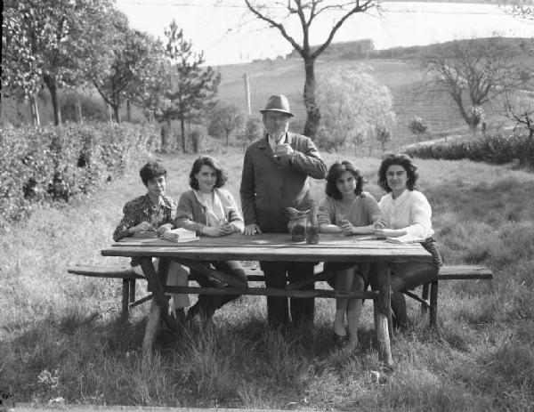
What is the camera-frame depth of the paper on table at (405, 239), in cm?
364.4
